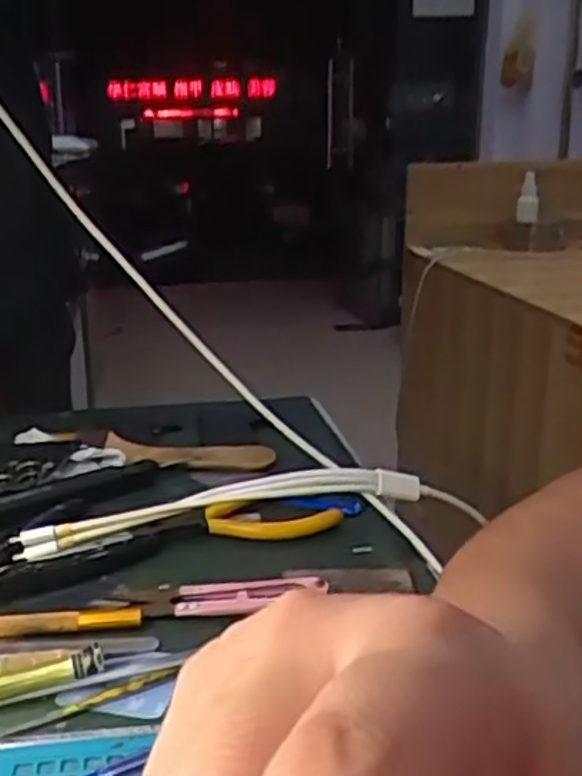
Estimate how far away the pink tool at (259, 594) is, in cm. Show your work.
Edge pixels: (175, 602), (325, 590)
Real span parallel to the image plane ≈ 6.8 cm
Span in the image = sqrt((325 - 175)^2 + (602 - 590)^2) = 150 px
Focal length ≈ 820 px
Distance = focal length * real span / span in the image = 820 * 6.8 / 150 = 37.2 cm
